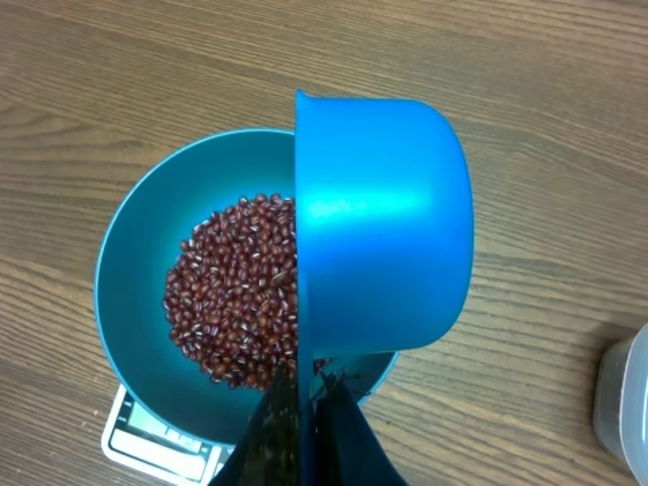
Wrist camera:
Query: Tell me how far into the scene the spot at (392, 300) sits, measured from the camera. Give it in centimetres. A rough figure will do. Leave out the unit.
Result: 9
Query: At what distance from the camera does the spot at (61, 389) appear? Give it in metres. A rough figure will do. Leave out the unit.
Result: 0.31
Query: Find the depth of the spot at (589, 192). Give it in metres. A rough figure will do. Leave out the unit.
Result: 0.35
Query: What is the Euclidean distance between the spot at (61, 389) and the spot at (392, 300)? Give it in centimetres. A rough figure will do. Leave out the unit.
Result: 31
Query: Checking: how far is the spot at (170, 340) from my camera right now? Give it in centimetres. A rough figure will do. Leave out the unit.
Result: 26
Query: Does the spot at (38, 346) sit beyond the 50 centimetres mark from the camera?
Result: No
